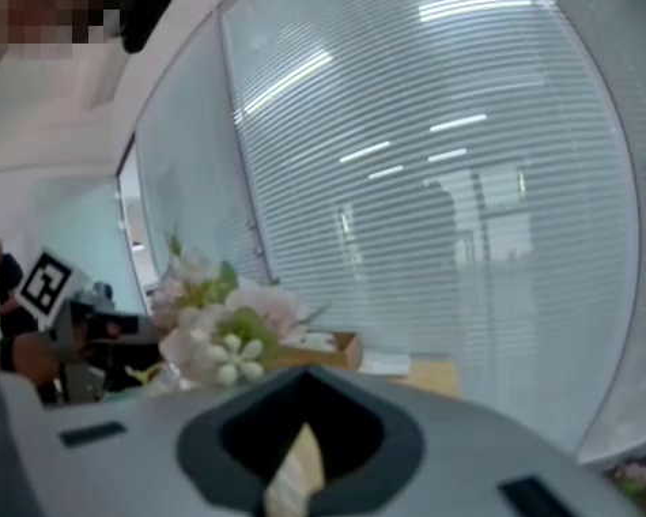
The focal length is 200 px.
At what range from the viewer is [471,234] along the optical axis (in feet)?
1.361

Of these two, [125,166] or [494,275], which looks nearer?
[494,275]

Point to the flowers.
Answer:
[225, 325]

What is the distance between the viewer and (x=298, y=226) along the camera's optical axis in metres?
0.625

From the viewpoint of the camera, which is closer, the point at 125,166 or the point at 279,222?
the point at 279,222

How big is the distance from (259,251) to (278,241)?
7.4cm

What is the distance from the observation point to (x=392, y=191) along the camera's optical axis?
48.1 cm

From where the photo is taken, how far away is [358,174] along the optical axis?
512 mm

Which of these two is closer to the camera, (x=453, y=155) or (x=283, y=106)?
(x=453, y=155)

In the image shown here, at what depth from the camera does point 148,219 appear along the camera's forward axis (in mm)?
1162

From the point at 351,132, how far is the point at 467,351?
0.638 m

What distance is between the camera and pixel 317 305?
2.104 feet

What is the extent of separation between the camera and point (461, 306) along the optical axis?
446 millimetres

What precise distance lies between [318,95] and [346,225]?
38.8 cm

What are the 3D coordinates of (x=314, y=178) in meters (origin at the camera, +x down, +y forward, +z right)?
(-0.229, 0.571, -0.021)

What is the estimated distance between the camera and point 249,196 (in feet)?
2.202

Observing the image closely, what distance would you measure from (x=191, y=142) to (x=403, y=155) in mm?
941

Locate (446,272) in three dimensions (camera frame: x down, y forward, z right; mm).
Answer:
(31, 454, 294)
